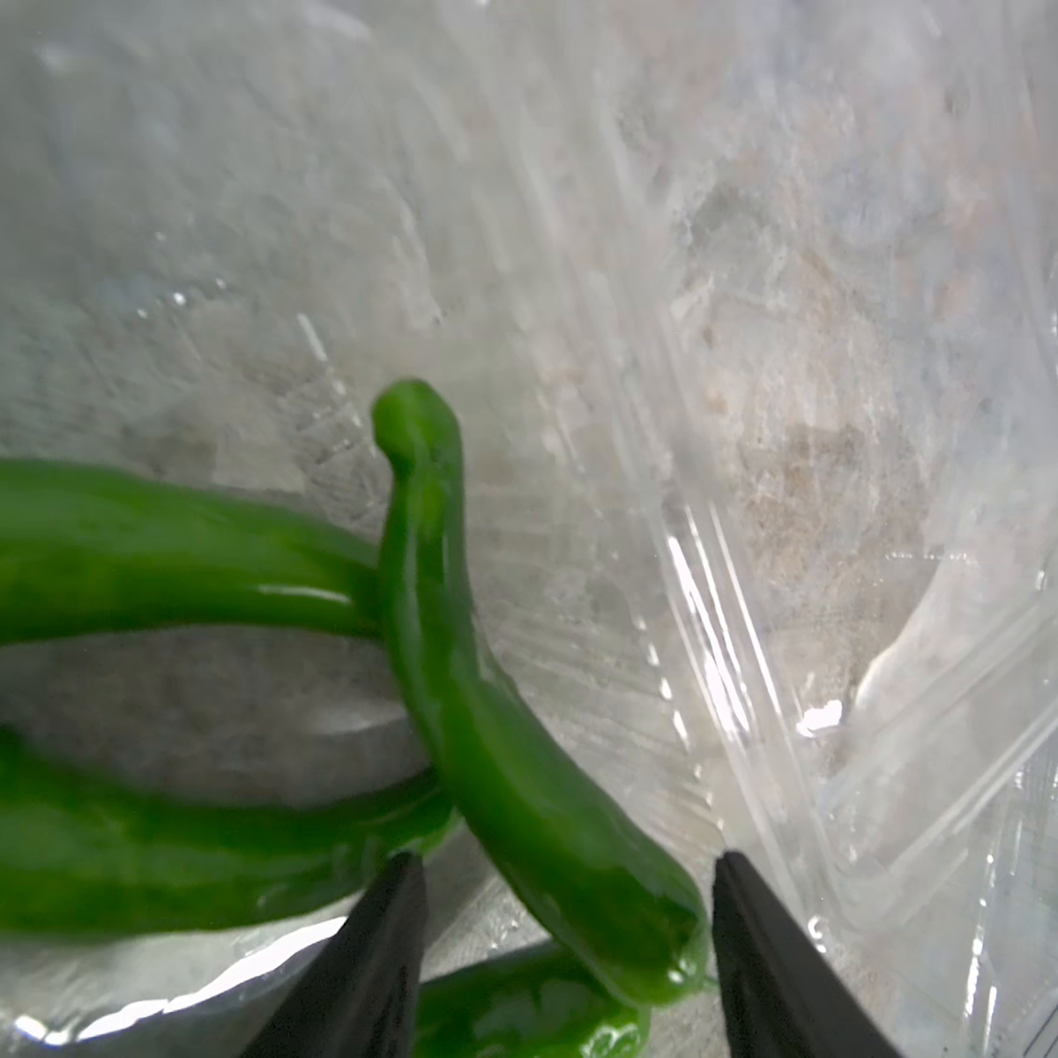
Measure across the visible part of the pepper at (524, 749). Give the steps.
Actual size: about 8.0 cm
Opposite edges: (393, 494), (657, 1006)
Size in the image = sqrt((657 - 393)^2 + (1006 - 494)^2) = 576 px
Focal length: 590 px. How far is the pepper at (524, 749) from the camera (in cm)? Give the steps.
Depth = focal length * actual size / size in the image = 590 * 8.0 / 576 = 8.2 cm
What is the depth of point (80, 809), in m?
0.075
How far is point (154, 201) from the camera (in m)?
0.087
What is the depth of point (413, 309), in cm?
10.9
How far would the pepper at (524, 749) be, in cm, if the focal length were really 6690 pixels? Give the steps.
Depth = focal length * actual size / size in the image = 6690 * 8.0 / 576 = 92.9 cm
